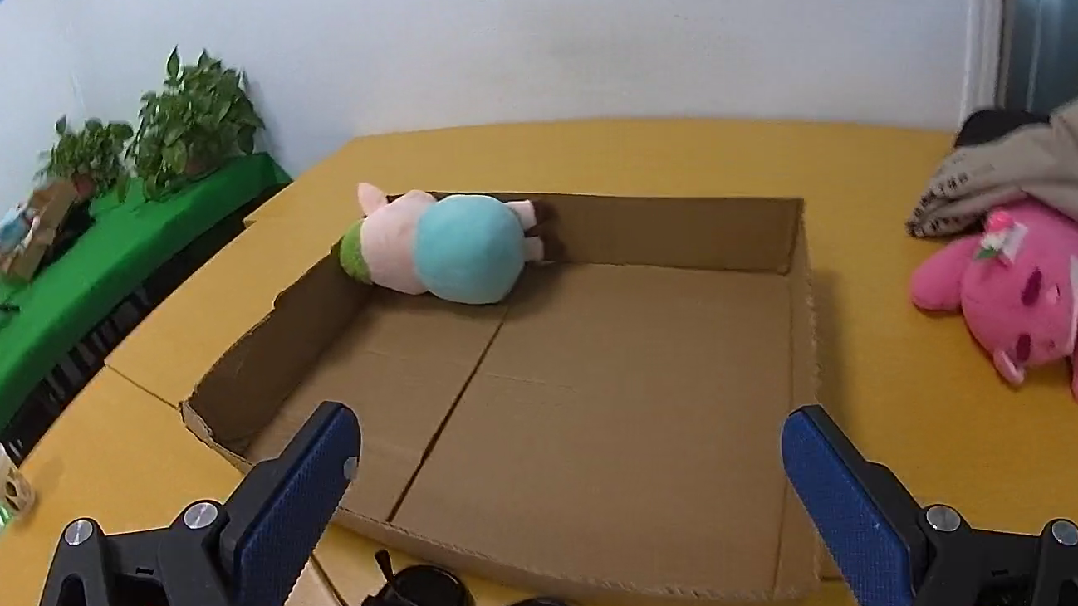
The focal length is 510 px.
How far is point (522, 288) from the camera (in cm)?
51.1
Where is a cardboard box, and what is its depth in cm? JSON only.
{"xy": [580, 440], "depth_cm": 34.6}
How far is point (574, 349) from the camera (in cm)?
42.7
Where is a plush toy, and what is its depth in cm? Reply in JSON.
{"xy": [464, 249], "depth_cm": 44.4}
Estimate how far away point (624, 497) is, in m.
0.30
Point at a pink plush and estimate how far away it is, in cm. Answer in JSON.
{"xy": [1000, 290], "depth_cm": 30.4}
